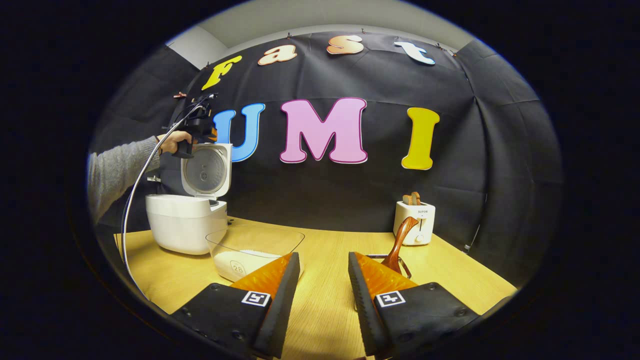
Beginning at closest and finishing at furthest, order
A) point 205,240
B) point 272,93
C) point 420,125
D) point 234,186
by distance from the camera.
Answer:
point 205,240, point 420,125, point 272,93, point 234,186

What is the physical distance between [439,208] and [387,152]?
394mm

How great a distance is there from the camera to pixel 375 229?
70.4 cm

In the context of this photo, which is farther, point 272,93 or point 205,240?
point 272,93

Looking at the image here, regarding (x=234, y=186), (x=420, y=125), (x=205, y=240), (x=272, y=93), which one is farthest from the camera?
(x=234, y=186)

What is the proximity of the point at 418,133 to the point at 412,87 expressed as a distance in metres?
0.266

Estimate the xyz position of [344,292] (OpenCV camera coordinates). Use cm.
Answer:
(4.8, 26.3, 26.8)

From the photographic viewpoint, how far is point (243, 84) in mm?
617

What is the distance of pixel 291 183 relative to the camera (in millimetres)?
699

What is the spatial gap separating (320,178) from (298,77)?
1.846 feet

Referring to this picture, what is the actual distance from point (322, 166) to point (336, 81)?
1.465 feet

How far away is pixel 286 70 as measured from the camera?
1.947 ft

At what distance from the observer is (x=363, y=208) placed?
0.688 m

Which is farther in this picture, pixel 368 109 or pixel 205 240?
pixel 368 109

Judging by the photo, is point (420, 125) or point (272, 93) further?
point (272, 93)

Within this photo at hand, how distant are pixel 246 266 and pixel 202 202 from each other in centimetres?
23.8

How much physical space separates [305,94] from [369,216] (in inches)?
26.95

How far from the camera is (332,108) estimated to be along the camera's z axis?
23.45 inches

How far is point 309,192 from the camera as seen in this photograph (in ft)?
2.297

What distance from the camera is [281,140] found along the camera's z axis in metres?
0.652

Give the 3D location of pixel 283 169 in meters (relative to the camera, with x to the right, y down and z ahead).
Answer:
(-0.167, -0.076, 0.684)

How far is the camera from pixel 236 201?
75.6 centimetres

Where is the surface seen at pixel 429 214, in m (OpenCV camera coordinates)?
(0.378, 0.120, 0.463)
